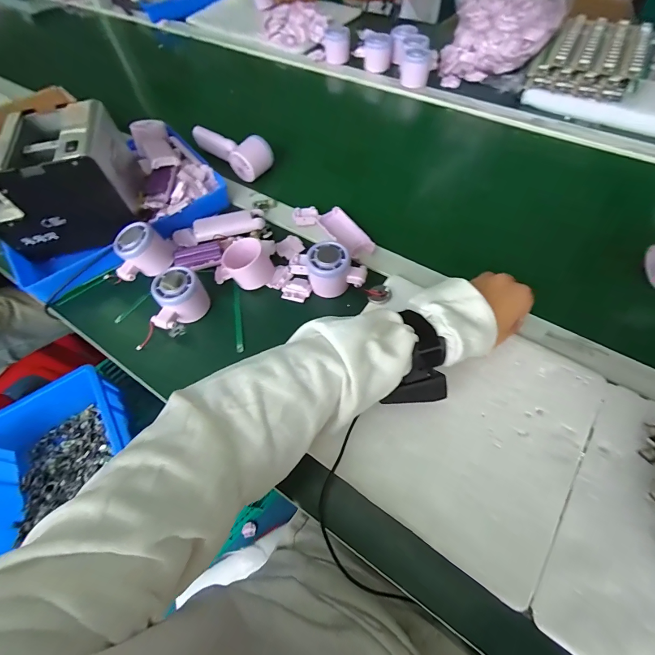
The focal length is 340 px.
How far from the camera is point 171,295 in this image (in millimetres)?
415

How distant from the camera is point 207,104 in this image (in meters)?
1.398

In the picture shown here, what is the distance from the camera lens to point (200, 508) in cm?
20.5

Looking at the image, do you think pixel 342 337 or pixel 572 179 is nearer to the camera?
pixel 342 337

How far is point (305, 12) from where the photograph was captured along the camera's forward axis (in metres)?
0.839

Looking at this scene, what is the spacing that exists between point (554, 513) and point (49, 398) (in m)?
0.825

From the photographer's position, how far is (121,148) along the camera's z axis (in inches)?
19.62

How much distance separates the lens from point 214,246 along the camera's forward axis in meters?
0.499

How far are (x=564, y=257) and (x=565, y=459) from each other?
56.1 centimetres

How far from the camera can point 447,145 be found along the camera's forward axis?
78.3 centimetres

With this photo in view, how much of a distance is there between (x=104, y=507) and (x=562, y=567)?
1.179 ft

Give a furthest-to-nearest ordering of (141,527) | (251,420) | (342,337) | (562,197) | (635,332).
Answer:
(562,197), (635,332), (342,337), (251,420), (141,527)

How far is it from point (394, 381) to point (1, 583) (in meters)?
0.260

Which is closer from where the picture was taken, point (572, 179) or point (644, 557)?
point (644, 557)

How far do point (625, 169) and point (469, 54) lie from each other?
36.9 cm

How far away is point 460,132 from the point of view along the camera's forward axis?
75.8 centimetres

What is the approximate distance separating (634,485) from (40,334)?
99.3 centimetres

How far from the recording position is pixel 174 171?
534 millimetres

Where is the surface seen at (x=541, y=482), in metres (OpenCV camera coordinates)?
(0.206, 0.149, 0.329)

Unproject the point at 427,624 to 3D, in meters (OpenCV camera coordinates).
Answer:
(0.114, 0.341, 0.391)

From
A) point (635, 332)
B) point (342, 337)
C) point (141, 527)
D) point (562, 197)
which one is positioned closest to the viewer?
point (141, 527)

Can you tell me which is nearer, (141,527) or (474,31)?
(141,527)

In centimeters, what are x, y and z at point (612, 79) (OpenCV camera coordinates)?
(48.2, -42.0, 57.7)
